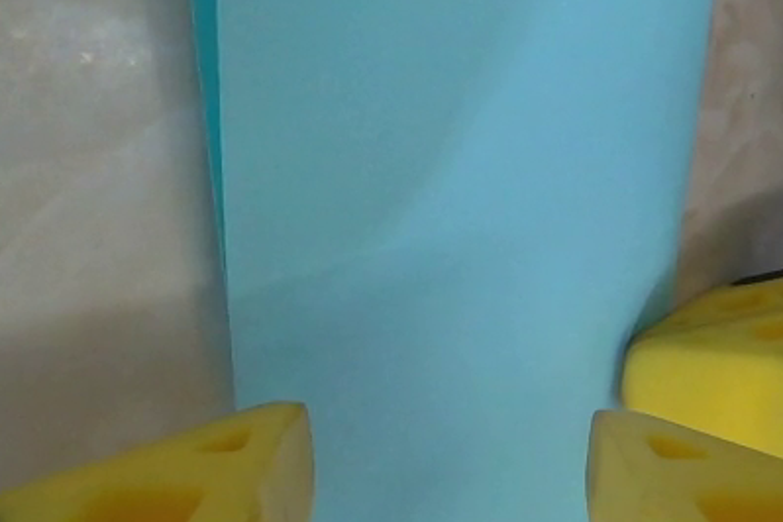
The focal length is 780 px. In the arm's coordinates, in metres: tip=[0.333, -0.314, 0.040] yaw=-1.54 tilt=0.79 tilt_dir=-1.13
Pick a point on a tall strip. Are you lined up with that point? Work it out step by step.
Tall strip: at (458, 81)
Spot straight below the gripper: (341, 382)
Offset right in the picture ≈ 0.020 m
Offset up in the picture ≈ 0.042 m
Picture right, in the arm's axes = (cos(yaw), sin(yaw)) = (cos(-1.54), sin(-1.54)) = (0.031, -1.000)
Picture up, in the arm's axes = (-sin(yaw), cos(yaw)) = (1.000, 0.031)
Move = offset right · picture right + offset up · picture up = 0.020 · (0.031, -1.000) + 0.042 · (1.000, 0.031) = (0.043, -0.019) m
New position = tip + move = (0.333, -0.314) + (0.043, -0.019) = (0.376, -0.333) m
Length of the move = √(0.043² + (-0.019)²) = 0.047 m
Lined up (within 0.02 m)? 0.047 ≥ 0.02, so no
